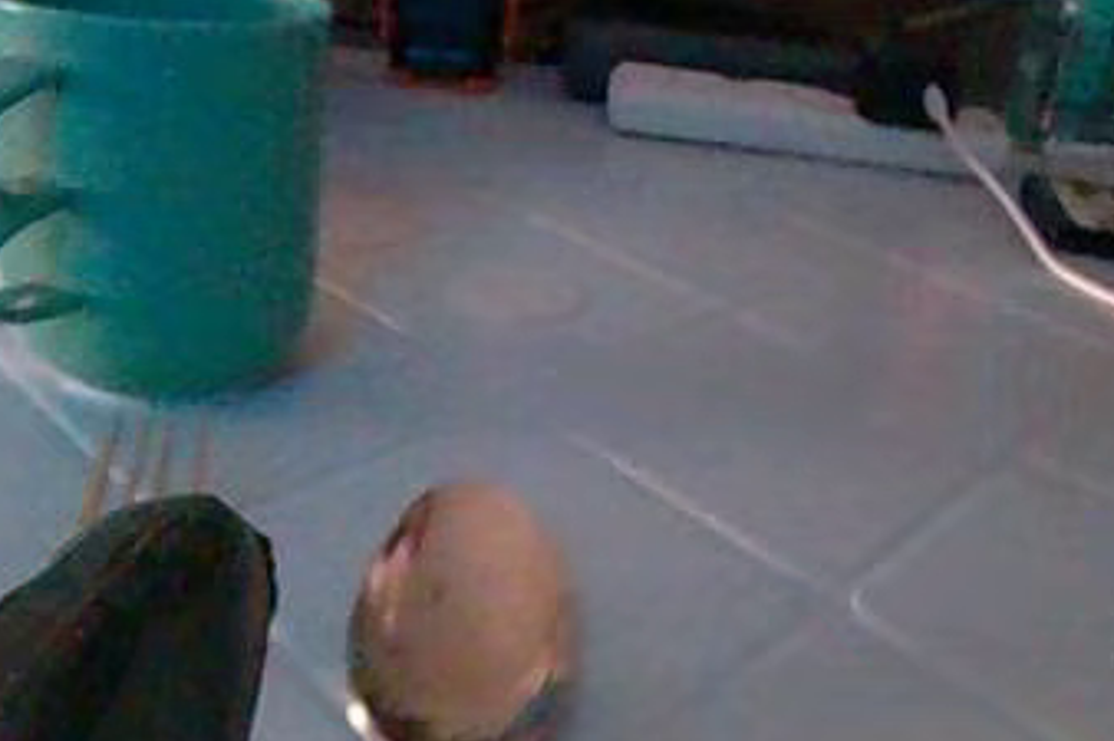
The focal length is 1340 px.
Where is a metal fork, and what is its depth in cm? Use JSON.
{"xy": [136, 469], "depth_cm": 29.3}
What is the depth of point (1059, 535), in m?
0.318
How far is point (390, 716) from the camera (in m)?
0.223
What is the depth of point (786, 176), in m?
0.576
